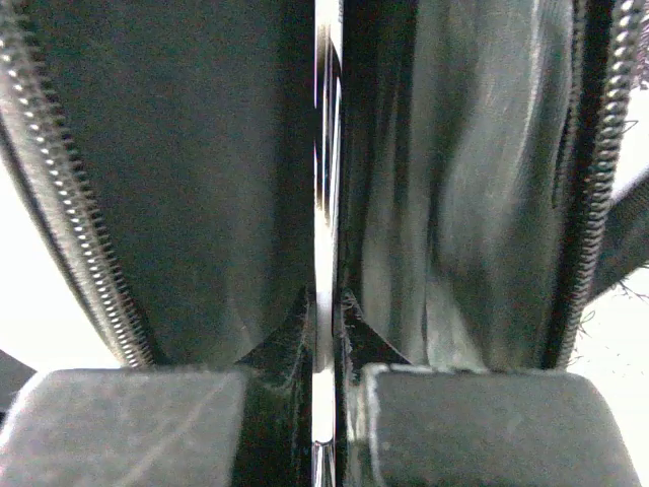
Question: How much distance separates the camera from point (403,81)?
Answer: Roughly 12.8 centimeters

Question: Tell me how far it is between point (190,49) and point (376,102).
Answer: Roughly 6.0 centimeters

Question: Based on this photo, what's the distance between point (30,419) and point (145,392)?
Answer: Roughly 0.9 centimeters

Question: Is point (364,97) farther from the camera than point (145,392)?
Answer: Yes

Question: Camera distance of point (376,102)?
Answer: Roughly 13.2 centimeters

